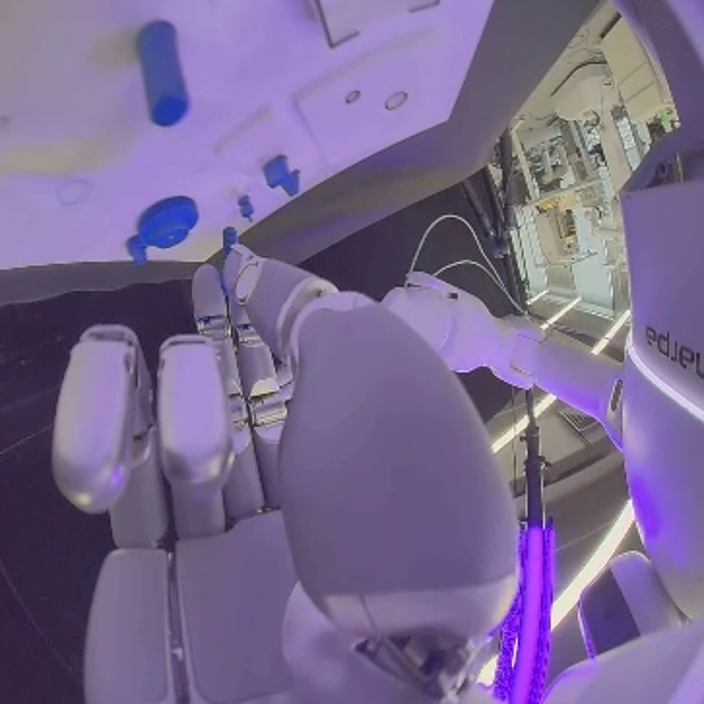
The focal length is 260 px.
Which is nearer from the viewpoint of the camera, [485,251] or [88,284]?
[88,284]

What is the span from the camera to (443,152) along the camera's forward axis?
397 millimetres

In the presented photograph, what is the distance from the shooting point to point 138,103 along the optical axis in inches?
3.42

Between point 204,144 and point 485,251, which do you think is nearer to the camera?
point 204,144

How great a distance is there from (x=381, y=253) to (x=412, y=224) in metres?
0.111

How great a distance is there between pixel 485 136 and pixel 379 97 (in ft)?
1.058

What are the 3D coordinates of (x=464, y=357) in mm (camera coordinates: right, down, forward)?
(178, 7, 398)

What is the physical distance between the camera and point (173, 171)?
0.155 meters

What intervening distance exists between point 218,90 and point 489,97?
32.7 cm

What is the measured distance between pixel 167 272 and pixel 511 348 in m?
0.601

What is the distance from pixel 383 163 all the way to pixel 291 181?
0.556 ft

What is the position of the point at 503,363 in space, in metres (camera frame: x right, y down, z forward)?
(0.286, 0.017, 0.457)

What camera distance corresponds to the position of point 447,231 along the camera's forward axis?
69.5cm

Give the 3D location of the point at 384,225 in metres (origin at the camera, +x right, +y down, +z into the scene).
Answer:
(0.095, -0.274, 0.687)

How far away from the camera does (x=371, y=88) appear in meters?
0.176

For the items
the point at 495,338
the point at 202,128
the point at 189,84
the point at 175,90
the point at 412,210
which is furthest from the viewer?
the point at 412,210

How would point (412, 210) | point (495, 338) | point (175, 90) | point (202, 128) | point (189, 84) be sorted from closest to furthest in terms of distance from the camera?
point (175, 90) → point (189, 84) → point (202, 128) → point (495, 338) → point (412, 210)

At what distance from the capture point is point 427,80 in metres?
0.191

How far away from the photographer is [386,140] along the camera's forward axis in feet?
0.924

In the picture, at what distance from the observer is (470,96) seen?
0.242 metres

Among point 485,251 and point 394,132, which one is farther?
point 485,251

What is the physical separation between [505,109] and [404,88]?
0.236 meters

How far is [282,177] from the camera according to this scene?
8.27 inches
